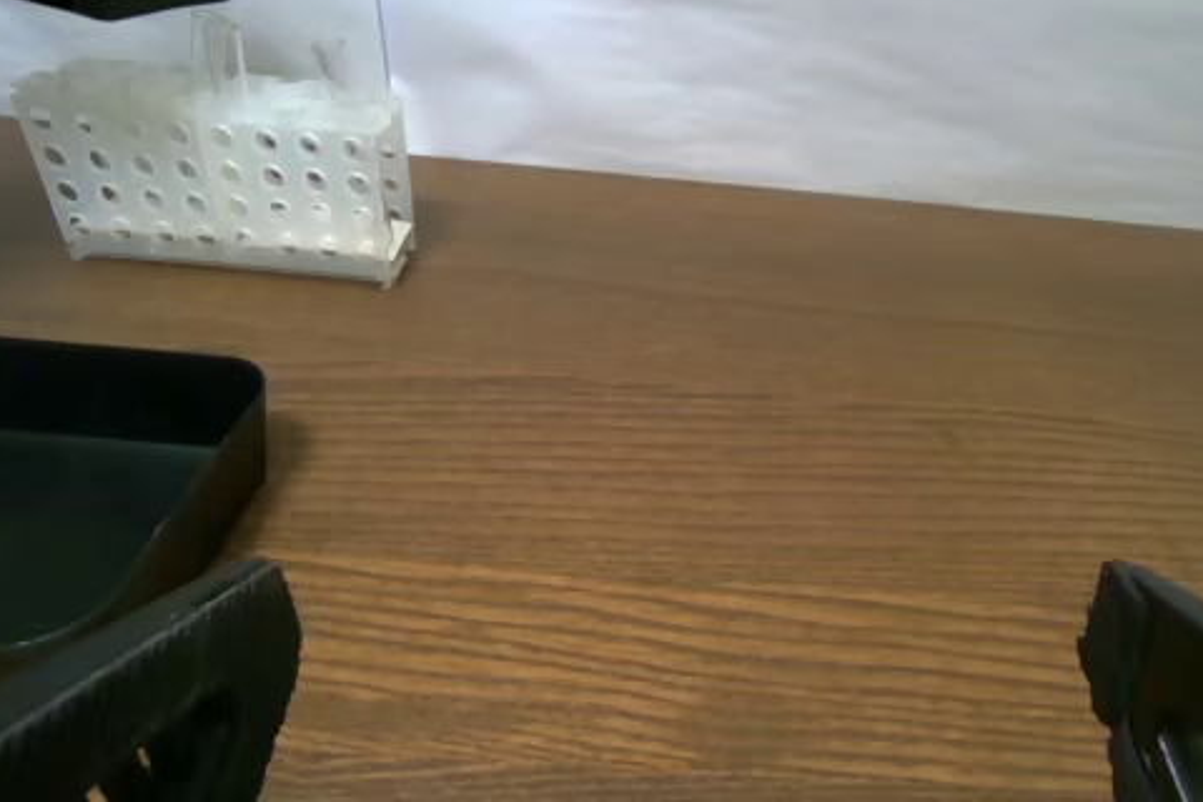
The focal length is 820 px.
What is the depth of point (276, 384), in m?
0.381
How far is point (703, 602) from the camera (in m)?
0.304
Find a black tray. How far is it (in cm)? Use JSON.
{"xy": [76, 449], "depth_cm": 33.3}
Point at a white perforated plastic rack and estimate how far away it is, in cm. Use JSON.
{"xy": [221, 166], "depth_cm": 42.4}
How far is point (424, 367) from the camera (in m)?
0.404
